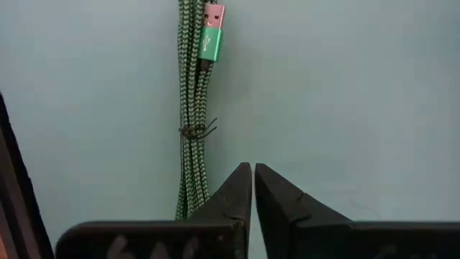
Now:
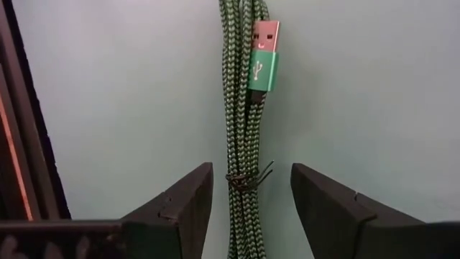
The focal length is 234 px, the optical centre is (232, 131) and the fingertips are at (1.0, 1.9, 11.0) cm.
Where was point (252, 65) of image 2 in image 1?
[202, 39]
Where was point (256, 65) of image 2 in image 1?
[205, 38]
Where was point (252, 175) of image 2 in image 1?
[200, 128]
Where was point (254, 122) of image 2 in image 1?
[203, 86]
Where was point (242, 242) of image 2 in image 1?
[190, 182]
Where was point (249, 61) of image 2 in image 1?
[199, 35]
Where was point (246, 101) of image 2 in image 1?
[196, 68]
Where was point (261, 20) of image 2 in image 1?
[211, 3]
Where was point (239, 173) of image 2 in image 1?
[189, 125]
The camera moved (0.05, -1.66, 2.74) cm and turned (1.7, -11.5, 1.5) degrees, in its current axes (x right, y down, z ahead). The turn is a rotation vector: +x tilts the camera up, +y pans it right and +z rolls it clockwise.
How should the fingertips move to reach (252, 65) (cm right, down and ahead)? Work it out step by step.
Match in image 1: (202, 39)
Lens distortion: small
Corrected for the turn = (202, 39) rotated by (-1.7, 11.5, -1.5) degrees = (247, 48)
Shift in y = 48 - 65 = -17 px
Pixels from centre = 48 - 131 = -83 px
Depth = (focal length * move down - pixels from centre * move ahead) / shift = (234 * (-1.66) - (-83) * 2.74) / (-17) = (-388.44 - (-227.42)) / (-17) = -161.02 / (-17) = 9.5 cm
Right of the camera = (x - centre x) * depth / focal length = (252 - 232) * 9.5 / 234 = 0.8 cm
Down from the camera = (y - centre y) * depth / focal length = (65 - 131) * 9.5 / 234 = -2.7 cm
Offset = (right, down, depth) - fingertips = (0.8, -2.7, 9.5) - (1.0, 1.9, 11.0) = (-0.2, -4.6, -1.5) cm
If I closed now, would that point be between the fingertips? no
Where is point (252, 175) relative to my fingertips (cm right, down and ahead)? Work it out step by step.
Match in image 1: (200, 128)
Lens distortion: small
Corrected for the turn = (200, 128) rotated by (-1.7, 11.5, -1.5) degrees = (247, 135)
Shift in y = 135 - 175 = -40 px
Pixels from centre = 135 - 131 = 4 px
Depth = (focal length * move down - pixels from centre * move ahead) / shift = (234 * (-1.66) - 4 * 2.74) / (-40) = (-388.44 - 10.96) / (-40) = -399.4 / (-40) = 10.0 cm
Right of the camera = (x - centre x) * depth / focal length = (252 - 232) * 10.0 / 234 = 0.9 cm
Down from the camera = (y - centre y) * depth / focal length = (175 - 131) * 10.0 / 234 = 1.9 cm
Offset = (right, down, depth) - fingertips = (0.9, 1.9, 10.0) - (1.0, 1.9, 11.0) = (-0.1, 0.0, -1.0) cm
If I closed now, would that point be between the fingertips? yes
